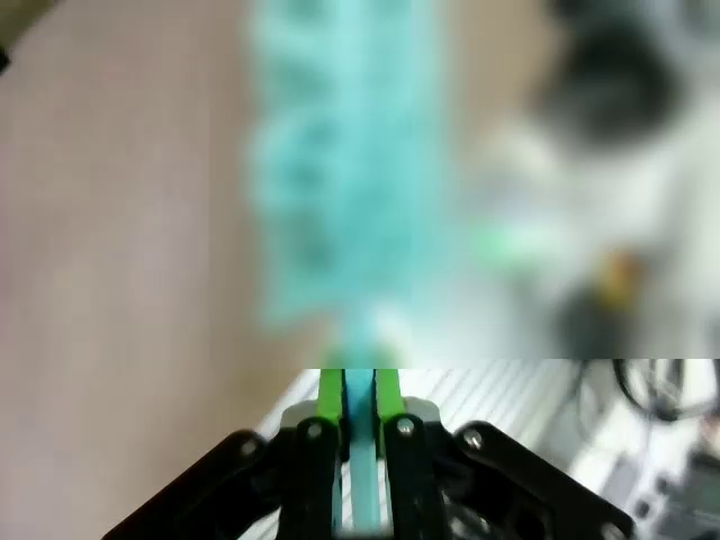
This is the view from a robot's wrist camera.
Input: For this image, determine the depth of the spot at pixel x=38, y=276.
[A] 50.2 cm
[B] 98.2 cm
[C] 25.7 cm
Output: C
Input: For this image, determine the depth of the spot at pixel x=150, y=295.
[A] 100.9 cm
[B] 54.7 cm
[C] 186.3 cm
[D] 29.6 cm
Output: D
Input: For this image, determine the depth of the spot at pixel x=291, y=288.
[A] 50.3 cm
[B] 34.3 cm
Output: B
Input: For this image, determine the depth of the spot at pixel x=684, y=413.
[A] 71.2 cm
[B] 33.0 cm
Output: A
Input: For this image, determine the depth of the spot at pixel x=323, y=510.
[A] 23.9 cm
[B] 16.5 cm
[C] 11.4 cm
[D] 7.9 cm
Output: D
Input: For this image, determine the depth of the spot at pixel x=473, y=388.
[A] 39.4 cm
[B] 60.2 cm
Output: B
